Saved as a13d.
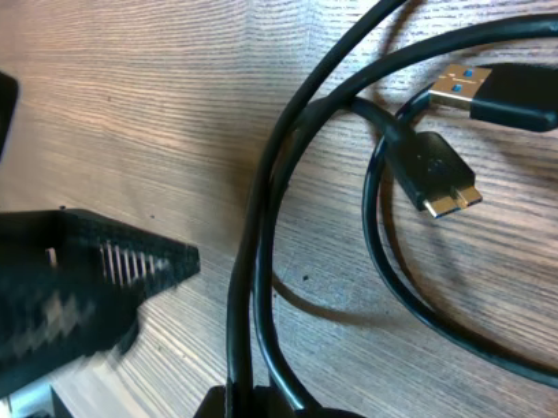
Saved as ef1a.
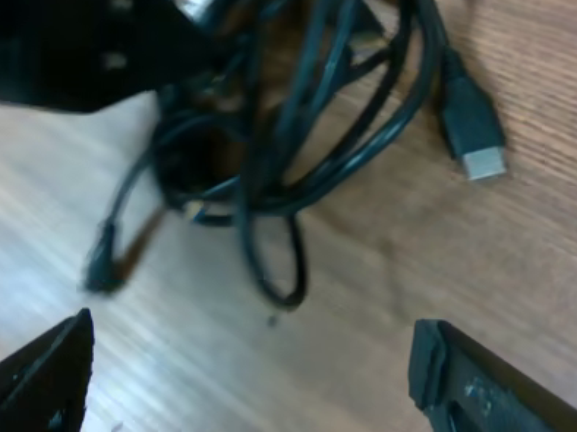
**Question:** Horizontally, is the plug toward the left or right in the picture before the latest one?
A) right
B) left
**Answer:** A)

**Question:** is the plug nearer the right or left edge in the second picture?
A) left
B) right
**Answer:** B)

